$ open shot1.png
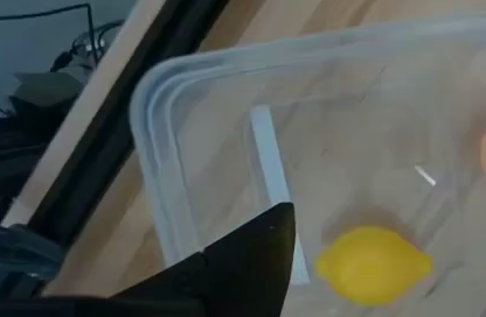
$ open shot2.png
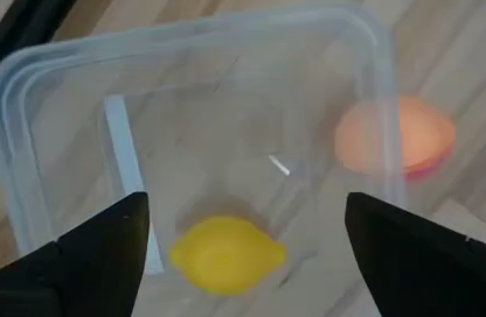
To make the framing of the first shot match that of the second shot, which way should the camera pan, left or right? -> right
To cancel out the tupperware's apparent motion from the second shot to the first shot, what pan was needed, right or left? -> right
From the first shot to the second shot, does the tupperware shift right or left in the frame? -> left
